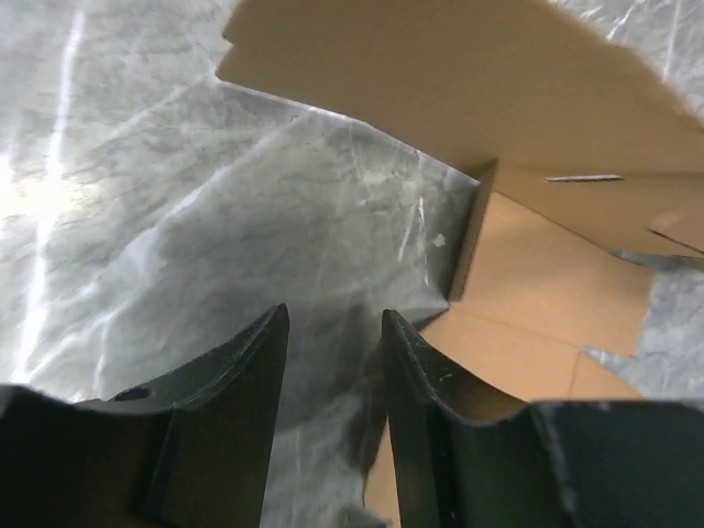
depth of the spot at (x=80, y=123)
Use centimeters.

approx. 12.9 centimeters

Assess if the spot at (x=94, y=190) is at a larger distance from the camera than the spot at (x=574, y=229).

no

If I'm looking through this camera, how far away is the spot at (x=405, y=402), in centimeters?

approx. 8.8 centimeters

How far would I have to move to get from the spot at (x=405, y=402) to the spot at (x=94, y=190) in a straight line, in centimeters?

approx. 11.3 centimeters

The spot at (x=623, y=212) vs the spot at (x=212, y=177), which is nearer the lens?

the spot at (x=212, y=177)

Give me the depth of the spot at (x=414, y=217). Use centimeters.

approx. 18.7 centimeters

